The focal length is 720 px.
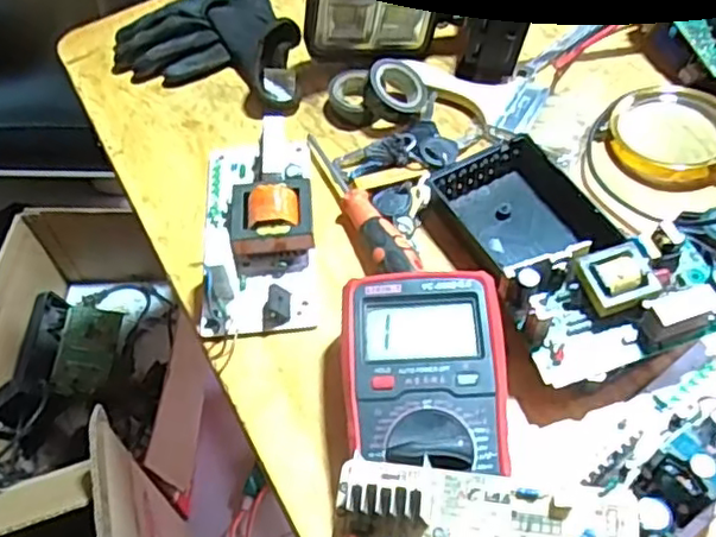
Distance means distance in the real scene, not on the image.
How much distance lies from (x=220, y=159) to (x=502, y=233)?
22.2 centimetres

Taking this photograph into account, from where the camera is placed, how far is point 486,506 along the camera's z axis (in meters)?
0.303

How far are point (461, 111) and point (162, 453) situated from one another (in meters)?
0.529

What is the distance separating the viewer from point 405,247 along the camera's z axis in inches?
18.56

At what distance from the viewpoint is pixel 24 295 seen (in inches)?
39.66

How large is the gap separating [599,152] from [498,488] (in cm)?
31.1

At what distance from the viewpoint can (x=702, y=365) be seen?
0.426m

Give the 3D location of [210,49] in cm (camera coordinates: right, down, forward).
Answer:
(-12.6, -18.8, 61.7)

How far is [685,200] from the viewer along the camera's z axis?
1.637 ft

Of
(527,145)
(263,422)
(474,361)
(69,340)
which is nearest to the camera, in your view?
(474,361)

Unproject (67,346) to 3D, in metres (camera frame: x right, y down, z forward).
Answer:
(-0.415, 0.111, 1.027)

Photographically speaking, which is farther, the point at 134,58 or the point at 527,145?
the point at 134,58

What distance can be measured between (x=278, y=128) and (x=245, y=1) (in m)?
0.175

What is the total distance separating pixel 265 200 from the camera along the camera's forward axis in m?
0.483

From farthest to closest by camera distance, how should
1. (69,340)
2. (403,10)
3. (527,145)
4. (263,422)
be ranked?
(69,340) → (403,10) → (527,145) → (263,422)

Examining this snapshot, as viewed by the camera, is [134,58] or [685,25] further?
[134,58]

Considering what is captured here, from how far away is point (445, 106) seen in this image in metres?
0.571

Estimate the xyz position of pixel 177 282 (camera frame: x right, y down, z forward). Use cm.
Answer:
(-12.6, 0.9, 50.0)

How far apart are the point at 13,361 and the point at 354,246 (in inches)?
26.88

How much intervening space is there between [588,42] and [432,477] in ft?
1.405

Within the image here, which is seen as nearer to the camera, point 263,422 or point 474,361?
point 474,361

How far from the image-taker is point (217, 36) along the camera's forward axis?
622 millimetres

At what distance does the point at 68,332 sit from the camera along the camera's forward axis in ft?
3.396
